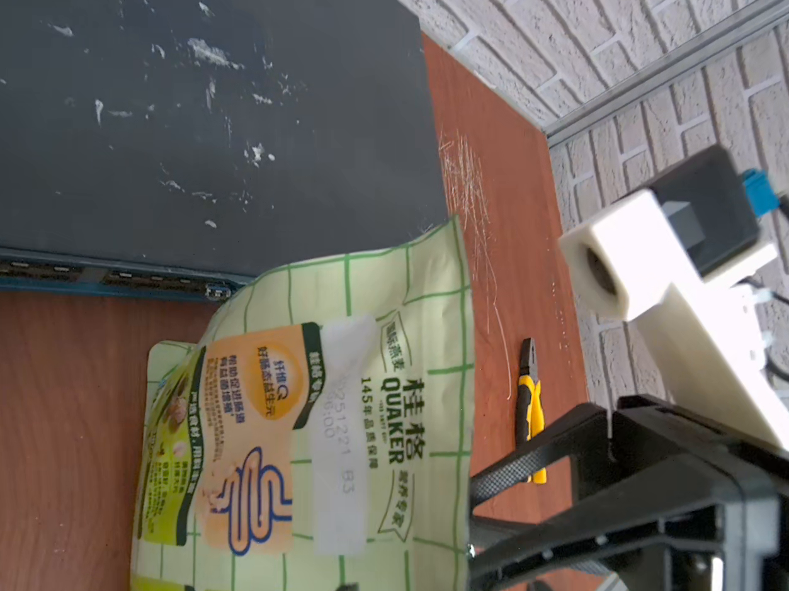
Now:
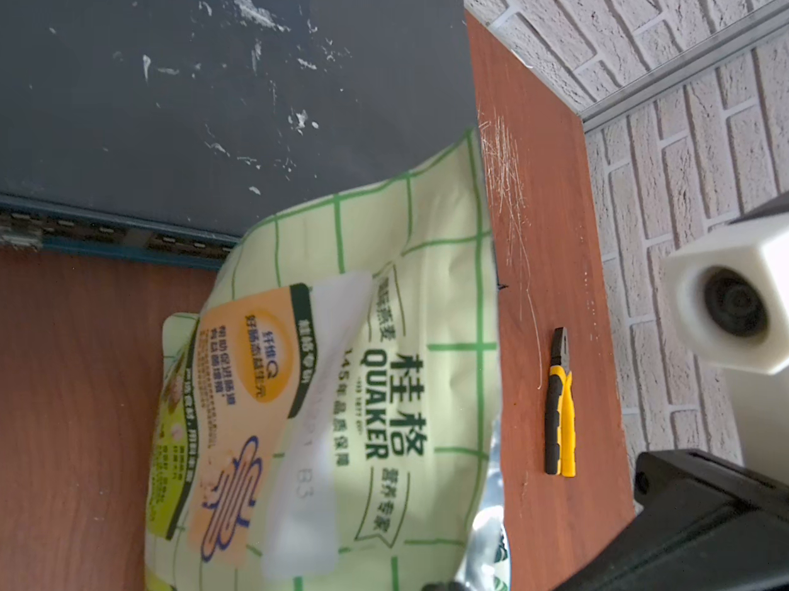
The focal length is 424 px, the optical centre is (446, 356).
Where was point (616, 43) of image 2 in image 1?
[575, 63]
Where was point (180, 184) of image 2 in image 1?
[134, 221]
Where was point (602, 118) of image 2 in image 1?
[565, 133]
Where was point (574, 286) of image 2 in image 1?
[542, 297]
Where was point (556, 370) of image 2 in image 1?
[525, 380]
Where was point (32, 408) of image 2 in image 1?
out of view
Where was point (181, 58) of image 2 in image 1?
[135, 100]
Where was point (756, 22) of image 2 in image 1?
[705, 42]
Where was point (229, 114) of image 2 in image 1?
[184, 152]
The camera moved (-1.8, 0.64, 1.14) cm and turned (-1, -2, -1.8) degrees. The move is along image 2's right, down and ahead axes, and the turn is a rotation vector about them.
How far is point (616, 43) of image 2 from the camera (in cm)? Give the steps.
Match in image 1: (575, 63)
Lens distortion: small, but non-square pixels can throw off triangulation
Depth by eye ≈ 61.9 cm
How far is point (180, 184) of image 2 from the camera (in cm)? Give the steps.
Match in image 1: (134, 221)
Lens distortion: small, but non-square pixels can throw off triangulation
Depth by eye ≈ 20.6 cm
